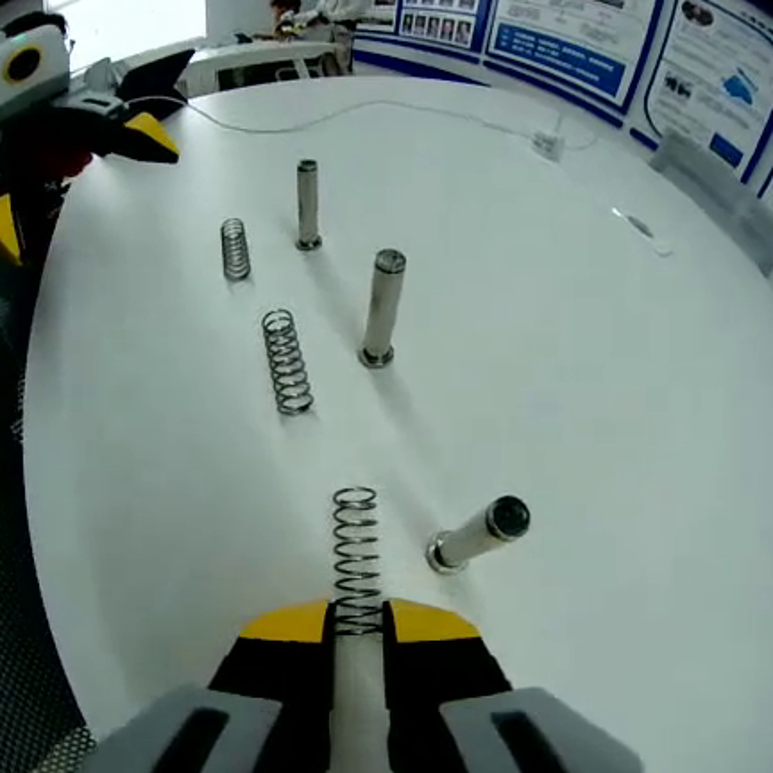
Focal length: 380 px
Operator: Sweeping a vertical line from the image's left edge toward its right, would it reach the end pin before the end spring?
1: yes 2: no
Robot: 2: no
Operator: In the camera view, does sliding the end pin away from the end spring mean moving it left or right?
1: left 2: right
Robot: 2: right
